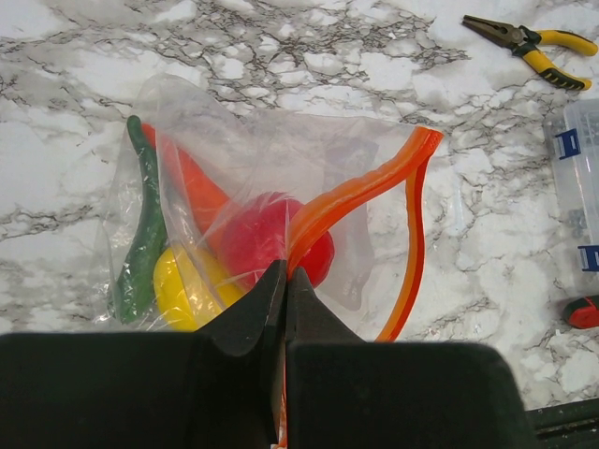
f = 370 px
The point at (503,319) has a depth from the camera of 37.2 centimetres.
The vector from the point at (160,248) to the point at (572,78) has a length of 46.4 centimetres.
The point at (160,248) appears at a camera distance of 30.4 centimetres.
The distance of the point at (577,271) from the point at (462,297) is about 13.9 centimetres.
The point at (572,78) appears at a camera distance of 40.0 centimetres.
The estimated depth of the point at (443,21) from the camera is 39.4 centimetres.
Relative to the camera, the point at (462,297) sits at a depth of 36.6 centimetres.
